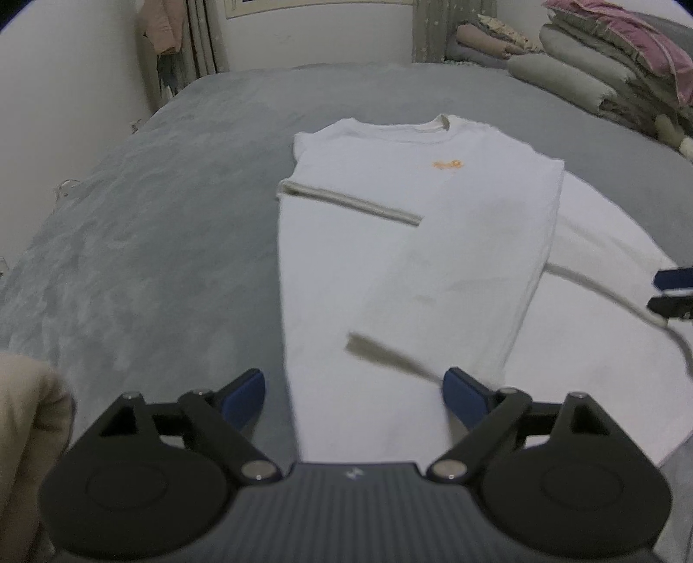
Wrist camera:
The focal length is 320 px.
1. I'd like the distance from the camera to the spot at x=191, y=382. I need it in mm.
154 mm
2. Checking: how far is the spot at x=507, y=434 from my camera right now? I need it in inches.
3.0 in
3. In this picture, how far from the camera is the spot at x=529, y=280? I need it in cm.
19.3 cm
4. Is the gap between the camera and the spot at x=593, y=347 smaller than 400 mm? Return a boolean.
True
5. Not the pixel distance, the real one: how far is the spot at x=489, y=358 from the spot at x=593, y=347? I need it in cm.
7.7 cm
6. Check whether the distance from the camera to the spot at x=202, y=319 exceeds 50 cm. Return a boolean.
False
